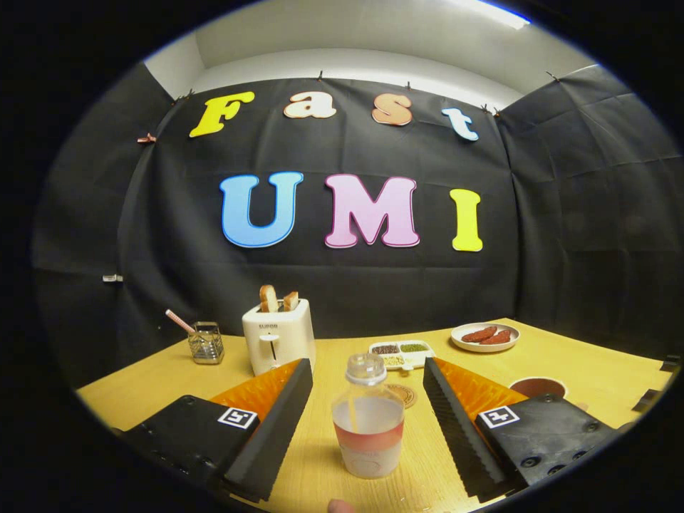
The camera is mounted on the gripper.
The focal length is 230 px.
Figure out whether the white toaster at 278,336 or the white plate at 485,336 is nearer the camera.
The white toaster

I'm wondering how far the bottle at 368,425 is from the white plate at 485,336.
20.2in

Depth of the spot at pixel 336,241 from the viewer?
29.6in

Which of the small white divided tray at 402,353 and the bottle at 368,425 is the camera farther from?
The small white divided tray

What's the camera's distance to the spot at pixel 552,254?
28.6in

